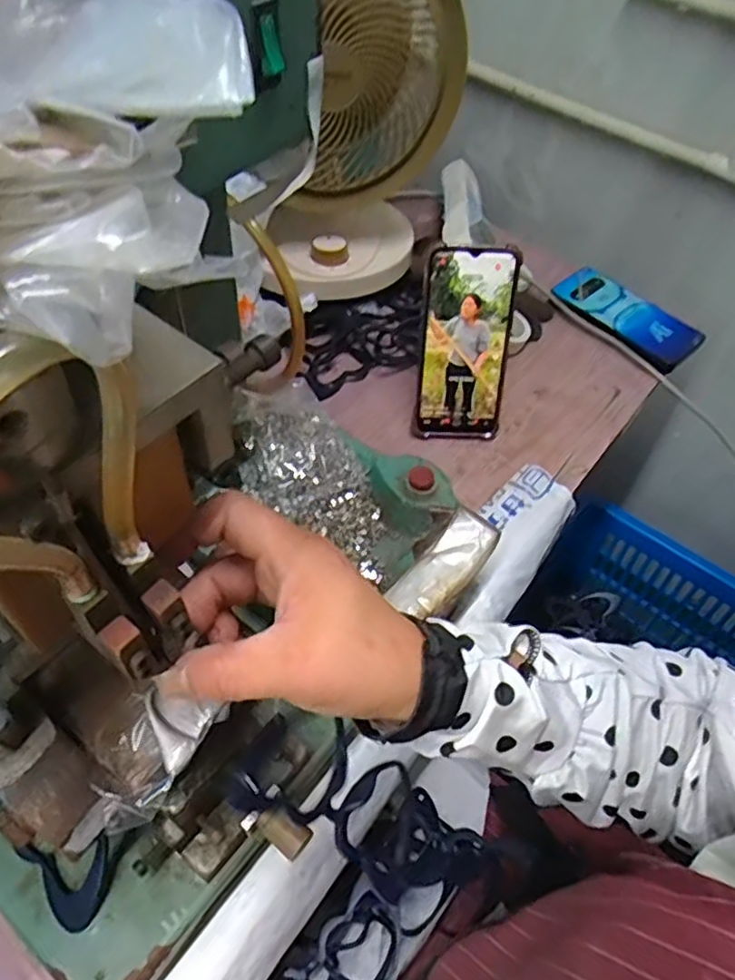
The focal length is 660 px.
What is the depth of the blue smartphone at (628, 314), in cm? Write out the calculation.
Opposite edges: (569, 274), (689, 357)
Physical span parallel to the image plane ≈ 15.9 cm
Span in pixels = √((689 - 569)² + (357 - 274)²) = 146 px
Distance from the camera = focal length · physical span / span in pixels = 660 · 15.9 / 146 = 71.9 cm
